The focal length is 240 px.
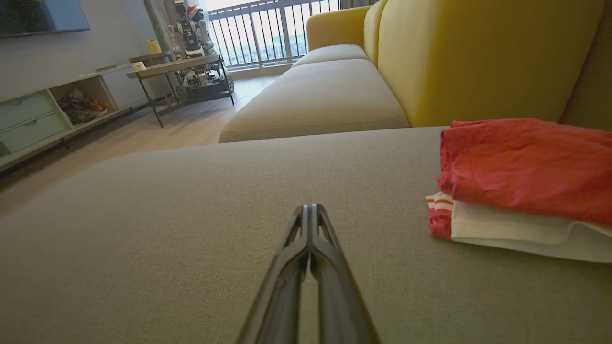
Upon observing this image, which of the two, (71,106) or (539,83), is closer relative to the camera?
(539,83)

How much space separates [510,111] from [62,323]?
81.6 cm

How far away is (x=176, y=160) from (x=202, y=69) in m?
3.009

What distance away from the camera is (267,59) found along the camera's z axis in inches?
149.00

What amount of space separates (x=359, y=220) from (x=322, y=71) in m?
1.122

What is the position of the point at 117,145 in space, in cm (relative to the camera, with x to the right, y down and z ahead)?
(-150.0, -36.7, 184.3)

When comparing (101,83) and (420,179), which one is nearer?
(420,179)

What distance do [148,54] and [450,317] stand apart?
12.690 feet

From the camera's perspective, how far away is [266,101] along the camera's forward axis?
833 mm

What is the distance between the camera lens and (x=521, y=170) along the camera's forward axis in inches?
7.99

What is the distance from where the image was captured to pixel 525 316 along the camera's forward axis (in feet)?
0.515

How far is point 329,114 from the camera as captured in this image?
66.1 centimetres

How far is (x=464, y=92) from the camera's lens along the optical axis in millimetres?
527

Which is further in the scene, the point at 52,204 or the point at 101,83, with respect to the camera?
the point at 101,83

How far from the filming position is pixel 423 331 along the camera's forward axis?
16.1cm

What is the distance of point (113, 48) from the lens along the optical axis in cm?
246.2

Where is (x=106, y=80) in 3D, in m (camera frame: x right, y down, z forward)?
(-1.870, -1.034, 2.136)

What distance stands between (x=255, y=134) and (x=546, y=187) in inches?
24.49

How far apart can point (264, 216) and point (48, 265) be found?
25.9cm

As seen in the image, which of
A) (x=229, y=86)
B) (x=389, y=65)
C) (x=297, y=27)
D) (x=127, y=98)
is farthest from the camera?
(x=297, y=27)

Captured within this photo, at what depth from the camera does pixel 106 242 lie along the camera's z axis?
0.275 meters

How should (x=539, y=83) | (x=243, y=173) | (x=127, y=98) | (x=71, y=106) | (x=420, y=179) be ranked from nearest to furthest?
1. (x=420, y=179)
2. (x=243, y=173)
3. (x=539, y=83)
4. (x=71, y=106)
5. (x=127, y=98)

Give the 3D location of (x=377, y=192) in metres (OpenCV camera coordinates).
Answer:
(0.082, 0.001, 0.273)
